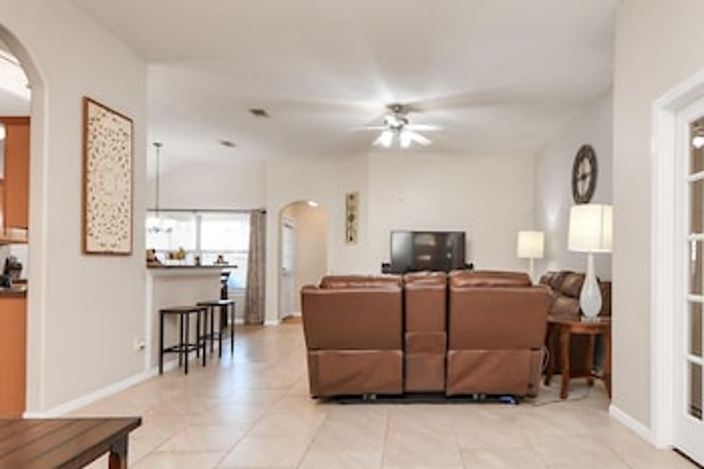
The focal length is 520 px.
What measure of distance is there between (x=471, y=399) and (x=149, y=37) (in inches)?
147

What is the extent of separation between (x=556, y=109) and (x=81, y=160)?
4667 millimetres

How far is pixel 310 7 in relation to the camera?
12.3 ft

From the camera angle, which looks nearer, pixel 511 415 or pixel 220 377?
pixel 511 415

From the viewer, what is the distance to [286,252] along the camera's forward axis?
377 inches

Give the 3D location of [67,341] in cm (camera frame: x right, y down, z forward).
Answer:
(-183, 72, 371)

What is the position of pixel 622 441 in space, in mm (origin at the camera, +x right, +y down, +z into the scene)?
(1519, 1162, 2643)

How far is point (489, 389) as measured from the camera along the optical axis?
11.6 feet

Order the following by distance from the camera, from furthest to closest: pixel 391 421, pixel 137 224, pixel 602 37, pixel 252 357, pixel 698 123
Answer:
pixel 252 357, pixel 137 224, pixel 602 37, pixel 391 421, pixel 698 123

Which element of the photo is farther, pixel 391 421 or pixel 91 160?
pixel 91 160

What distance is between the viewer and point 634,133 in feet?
9.64

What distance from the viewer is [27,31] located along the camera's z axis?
11.5ft

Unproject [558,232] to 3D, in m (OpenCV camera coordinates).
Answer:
(2.76, -0.02, 6.54)

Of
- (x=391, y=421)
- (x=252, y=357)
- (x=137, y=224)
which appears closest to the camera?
(x=391, y=421)

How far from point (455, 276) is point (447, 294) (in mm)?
139

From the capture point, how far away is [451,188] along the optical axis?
8.15m

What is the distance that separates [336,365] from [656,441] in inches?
82.1

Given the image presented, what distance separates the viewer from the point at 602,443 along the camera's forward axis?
264 cm

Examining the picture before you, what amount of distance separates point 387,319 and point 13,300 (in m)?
2.37

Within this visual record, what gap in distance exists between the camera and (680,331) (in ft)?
8.15

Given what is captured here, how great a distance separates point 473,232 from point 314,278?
3.83 meters

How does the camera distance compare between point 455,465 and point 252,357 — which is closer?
point 455,465

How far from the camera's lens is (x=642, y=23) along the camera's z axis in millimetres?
2912
